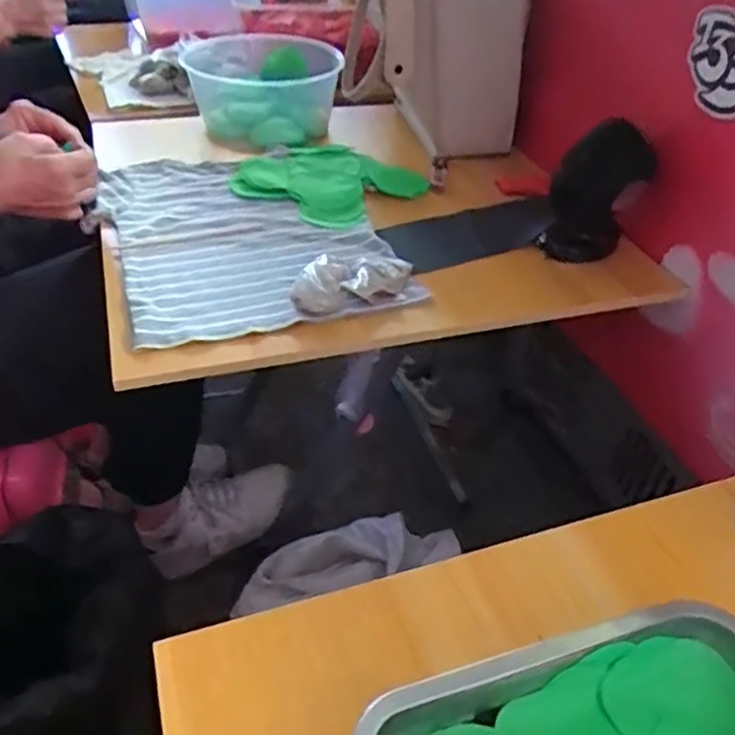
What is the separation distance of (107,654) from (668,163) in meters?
0.83

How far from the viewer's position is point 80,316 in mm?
800

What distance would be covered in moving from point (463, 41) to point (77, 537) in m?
1.01

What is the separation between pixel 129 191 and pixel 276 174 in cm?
20.6

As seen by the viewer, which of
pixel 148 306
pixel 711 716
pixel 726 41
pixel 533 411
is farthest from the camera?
pixel 533 411

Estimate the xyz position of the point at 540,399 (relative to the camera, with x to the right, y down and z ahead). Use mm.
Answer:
(363, 67, 1420)

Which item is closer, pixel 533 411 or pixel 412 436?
pixel 412 436

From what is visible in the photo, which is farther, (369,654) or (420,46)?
(420,46)

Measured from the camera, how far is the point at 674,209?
841 millimetres

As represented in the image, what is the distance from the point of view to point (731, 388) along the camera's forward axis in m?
0.79

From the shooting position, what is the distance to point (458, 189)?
40.25 inches

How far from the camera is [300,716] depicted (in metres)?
0.42

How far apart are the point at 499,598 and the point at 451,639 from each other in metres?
0.05

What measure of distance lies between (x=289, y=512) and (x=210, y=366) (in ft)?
1.55

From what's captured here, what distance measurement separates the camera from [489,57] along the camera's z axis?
1.22 meters

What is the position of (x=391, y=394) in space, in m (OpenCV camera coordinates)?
(0.035, 0.039, 0.976)

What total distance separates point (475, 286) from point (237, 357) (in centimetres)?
28.2

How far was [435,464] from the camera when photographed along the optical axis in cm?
126.6

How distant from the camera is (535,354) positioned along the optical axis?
4.762 ft

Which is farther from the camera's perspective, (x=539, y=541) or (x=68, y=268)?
(x=68, y=268)

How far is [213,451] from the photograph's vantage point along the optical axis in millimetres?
1253

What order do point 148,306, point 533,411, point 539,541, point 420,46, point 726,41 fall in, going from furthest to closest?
1. point 533,411
2. point 420,46
3. point 726,41
4. point 148,306
5. point 539,541

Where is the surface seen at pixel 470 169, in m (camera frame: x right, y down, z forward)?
(0.163, -0.313, 1.070)
